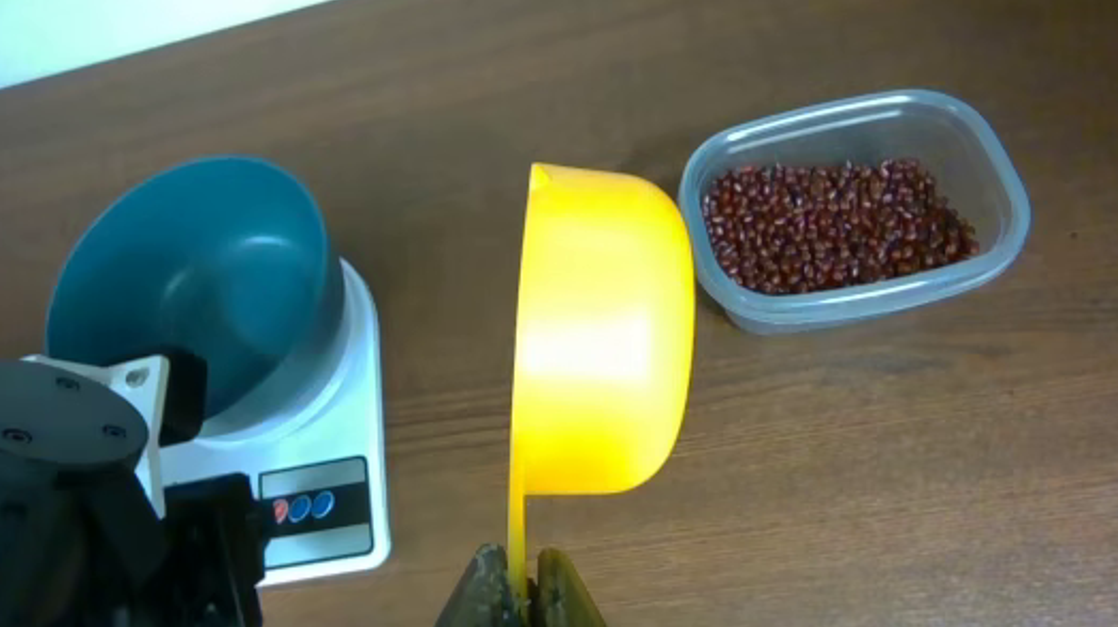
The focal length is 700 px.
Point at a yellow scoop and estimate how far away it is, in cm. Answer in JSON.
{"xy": [604, 297], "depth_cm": 10.2}
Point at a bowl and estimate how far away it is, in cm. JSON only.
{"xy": [899, 124], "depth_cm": 37.8}
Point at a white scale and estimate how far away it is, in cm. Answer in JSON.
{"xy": [310, 453], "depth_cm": 40.8}
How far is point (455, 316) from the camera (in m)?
0.45
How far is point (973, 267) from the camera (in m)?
0.32
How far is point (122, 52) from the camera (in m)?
0.63
